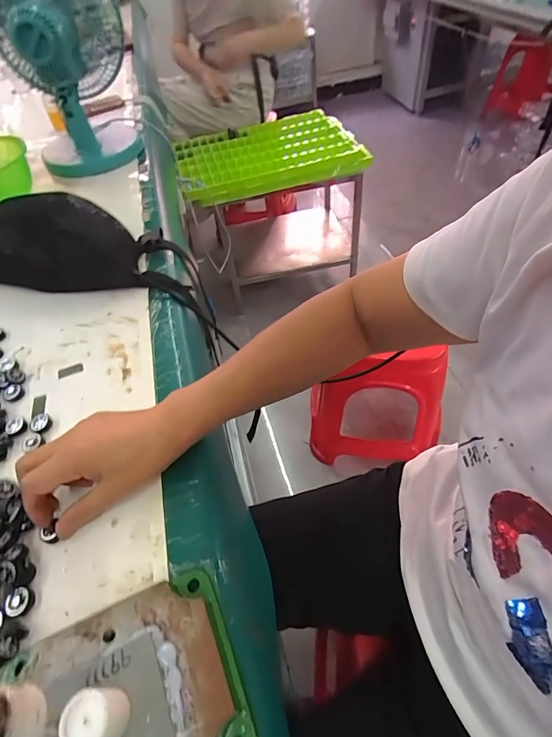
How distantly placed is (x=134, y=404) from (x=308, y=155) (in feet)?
3.946

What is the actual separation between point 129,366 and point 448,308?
33.3 centimetres

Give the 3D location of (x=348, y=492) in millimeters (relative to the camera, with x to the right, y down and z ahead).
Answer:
(96, 165, 525)

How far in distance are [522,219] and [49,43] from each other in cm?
75.6

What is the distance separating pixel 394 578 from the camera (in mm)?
488

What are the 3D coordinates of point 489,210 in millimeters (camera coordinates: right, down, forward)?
(138, -102, 254)

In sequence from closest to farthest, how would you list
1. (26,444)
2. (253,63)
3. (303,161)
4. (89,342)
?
1. (26,444)
2. (89,342)
3. (303,161)
4. (253,63)

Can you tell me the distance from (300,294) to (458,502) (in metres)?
1.387

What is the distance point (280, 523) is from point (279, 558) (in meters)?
0.042

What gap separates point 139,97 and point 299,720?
1.267 m

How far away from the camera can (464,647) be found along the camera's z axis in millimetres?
329

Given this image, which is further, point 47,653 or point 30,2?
point 30,2

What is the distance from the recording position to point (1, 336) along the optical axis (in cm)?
48.7

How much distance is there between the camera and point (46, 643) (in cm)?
25.8

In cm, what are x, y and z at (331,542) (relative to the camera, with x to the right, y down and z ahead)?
(7.1, 22.4, 50.8)

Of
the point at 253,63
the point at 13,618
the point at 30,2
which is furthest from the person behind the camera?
the point at 253,63

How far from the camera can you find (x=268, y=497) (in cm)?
114.3

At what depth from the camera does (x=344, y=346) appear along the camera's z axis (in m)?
0.374

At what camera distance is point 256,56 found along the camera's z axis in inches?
56.87

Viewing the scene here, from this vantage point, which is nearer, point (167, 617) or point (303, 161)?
point (167, 617)

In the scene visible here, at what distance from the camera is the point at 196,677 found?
241mm

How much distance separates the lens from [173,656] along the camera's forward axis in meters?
0.248

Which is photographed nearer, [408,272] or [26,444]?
[408,272]
